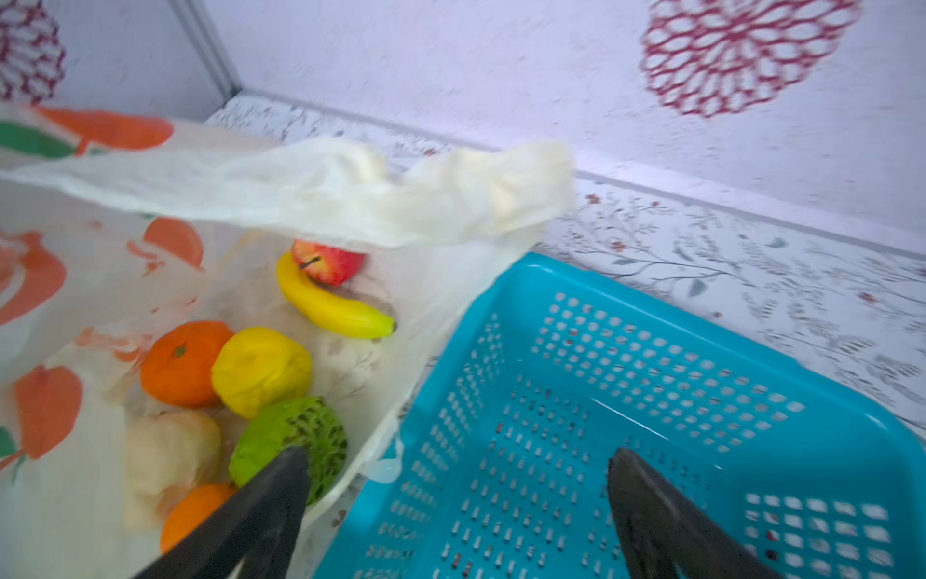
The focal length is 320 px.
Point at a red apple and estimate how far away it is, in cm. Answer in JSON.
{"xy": [327, 260], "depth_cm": 32.1}
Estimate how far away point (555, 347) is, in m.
0.286
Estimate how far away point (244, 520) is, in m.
0.067
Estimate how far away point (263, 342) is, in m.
0.261
